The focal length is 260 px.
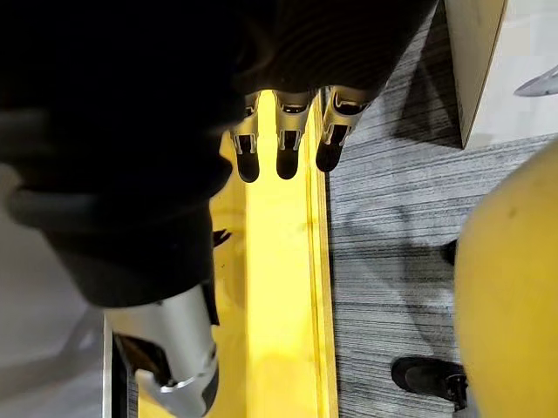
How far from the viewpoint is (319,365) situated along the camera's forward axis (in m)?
0.41

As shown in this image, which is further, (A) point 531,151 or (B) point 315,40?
(A) point 531,151

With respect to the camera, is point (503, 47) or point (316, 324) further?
point (316, 324)

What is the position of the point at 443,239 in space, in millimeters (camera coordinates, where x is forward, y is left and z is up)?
(500, -331, -40)

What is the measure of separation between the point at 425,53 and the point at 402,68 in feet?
0.15

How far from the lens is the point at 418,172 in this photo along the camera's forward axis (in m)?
0.53

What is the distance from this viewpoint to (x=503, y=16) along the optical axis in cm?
21.1

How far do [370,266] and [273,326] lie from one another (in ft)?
0.84

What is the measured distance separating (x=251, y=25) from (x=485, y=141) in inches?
21.73

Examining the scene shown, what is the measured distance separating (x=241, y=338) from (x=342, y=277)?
0.26 meters

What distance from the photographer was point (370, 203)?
573 millimetres

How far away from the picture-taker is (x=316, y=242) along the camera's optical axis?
434 millimetres

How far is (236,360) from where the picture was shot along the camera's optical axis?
0.47 metres

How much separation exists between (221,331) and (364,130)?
1.684 feet

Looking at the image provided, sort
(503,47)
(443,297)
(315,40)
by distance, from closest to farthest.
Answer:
(315,40)
(503,47)
(443,297)

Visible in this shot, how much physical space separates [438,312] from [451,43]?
0.52m

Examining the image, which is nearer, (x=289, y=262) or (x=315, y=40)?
(x=315, y=40)

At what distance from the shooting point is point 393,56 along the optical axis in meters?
0.06

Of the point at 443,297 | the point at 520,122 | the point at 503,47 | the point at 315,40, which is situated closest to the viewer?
the point at 315,40

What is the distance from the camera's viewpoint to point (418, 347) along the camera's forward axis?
0.51 m

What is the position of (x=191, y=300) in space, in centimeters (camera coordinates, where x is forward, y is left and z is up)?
(6.8, 2.1, -2.1)

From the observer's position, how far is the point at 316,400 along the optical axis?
40.2cm

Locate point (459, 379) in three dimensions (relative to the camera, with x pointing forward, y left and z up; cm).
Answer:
(43.5, -31.9, -27.1)
